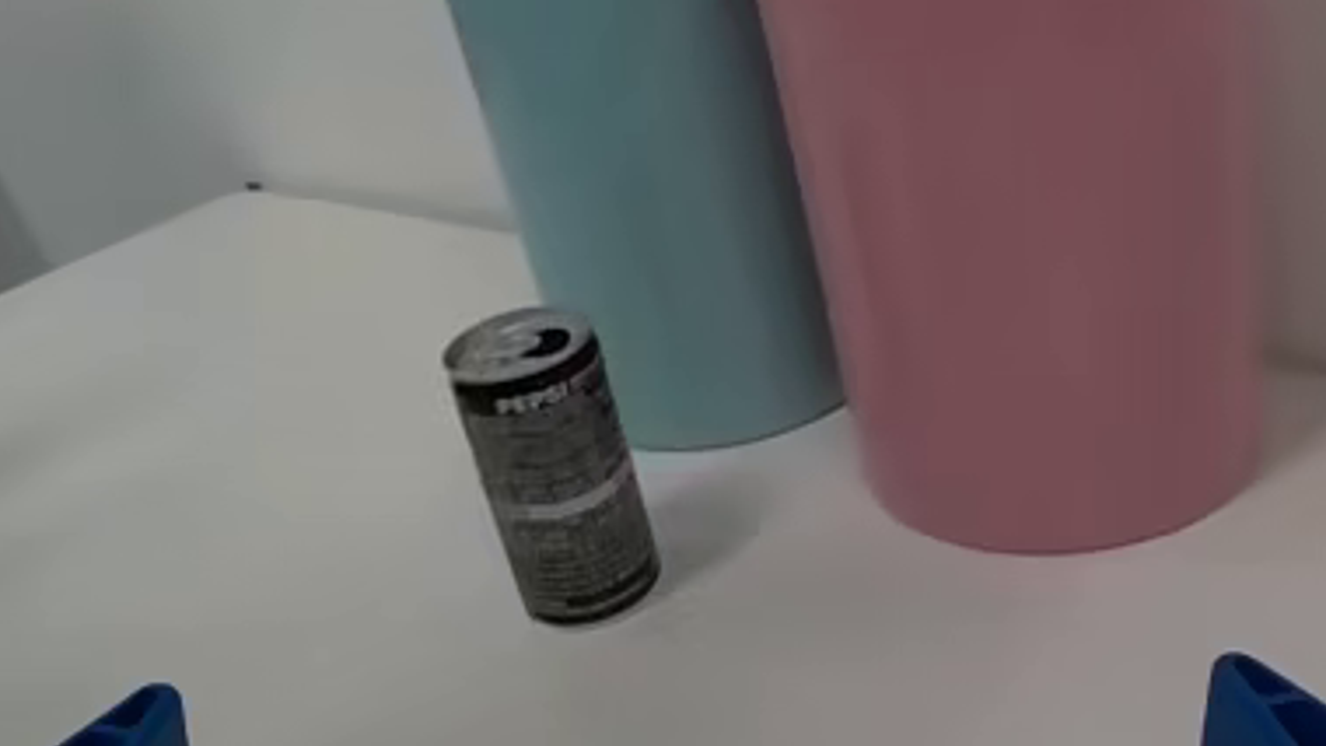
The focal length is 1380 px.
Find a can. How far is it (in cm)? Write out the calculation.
Location: (544, 425)
Edges: (508, 312), (605, 615)
Size in the image = √((605 − 508)² + (615 − 312)²) = 318 px
Actual size ≈ 11.1 cm
Distance = focal length × actual size / size in the image = 1380 × 11.1 / 318 = 48.2 cm
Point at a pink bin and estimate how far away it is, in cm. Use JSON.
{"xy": [1019, 120], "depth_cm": 39.2}
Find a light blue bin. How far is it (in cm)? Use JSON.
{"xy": [624, 82], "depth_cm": 50.9}
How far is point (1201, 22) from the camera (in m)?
0.392
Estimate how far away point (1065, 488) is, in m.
0.447
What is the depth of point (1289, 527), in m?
0.446
